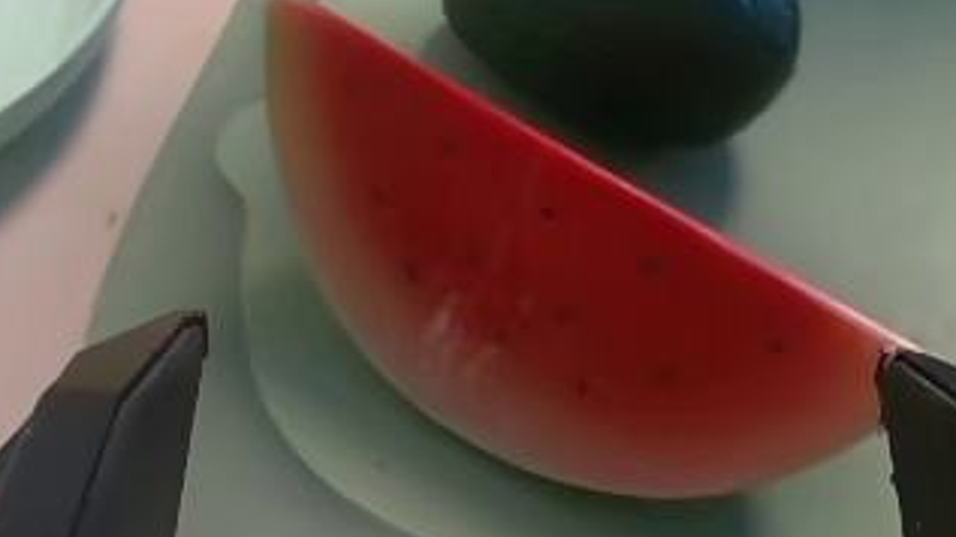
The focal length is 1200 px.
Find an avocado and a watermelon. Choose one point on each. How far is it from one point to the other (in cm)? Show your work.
Avocado: at (634, 16), depth ≈ 25.0 cm
Watermelon: at (559, 318), depth ≈ 19.6 cm
Difference across the image ≈ 6.7 cm
Depth difference = 25.0 − 19.6 = 5.4 cm
Distance = √(difference across the image² + depth difference²) = √(6.7² + 5.4²) = 8.6 cm
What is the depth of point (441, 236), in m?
0.204
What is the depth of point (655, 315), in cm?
18.7
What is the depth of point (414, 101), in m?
0.199
